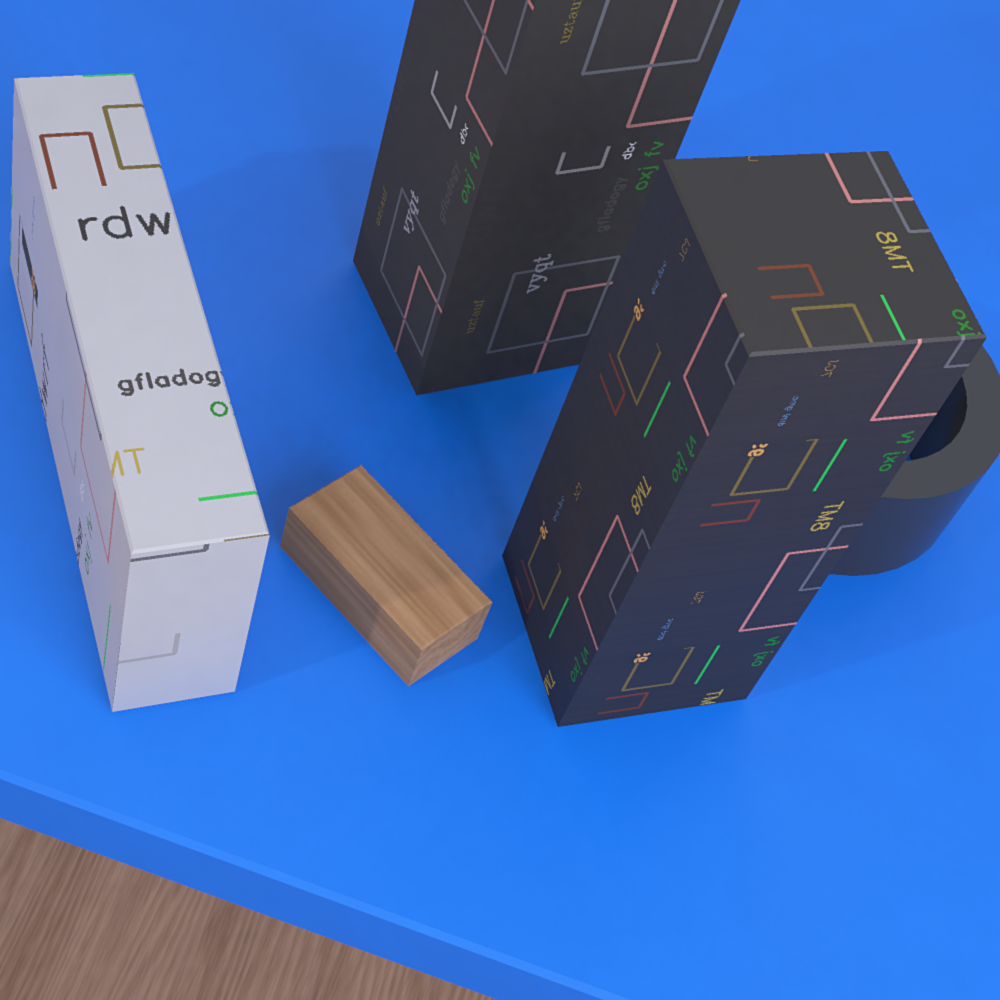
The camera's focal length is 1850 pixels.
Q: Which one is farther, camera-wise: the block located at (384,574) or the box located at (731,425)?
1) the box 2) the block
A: 2) the block
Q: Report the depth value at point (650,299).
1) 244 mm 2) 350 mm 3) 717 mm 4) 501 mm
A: 4) 501 mm
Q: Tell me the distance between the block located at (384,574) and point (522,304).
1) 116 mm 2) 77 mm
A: 1) 116 mm
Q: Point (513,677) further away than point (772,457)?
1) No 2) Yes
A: 2) Yes
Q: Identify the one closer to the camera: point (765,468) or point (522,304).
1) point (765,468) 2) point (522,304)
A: 1) point (765,468)
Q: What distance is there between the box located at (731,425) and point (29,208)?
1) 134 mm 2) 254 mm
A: 2) 254 mm
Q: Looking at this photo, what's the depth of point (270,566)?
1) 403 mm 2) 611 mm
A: 2) 611 mm
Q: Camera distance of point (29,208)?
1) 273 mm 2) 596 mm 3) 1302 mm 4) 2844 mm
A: 2) 596 mm
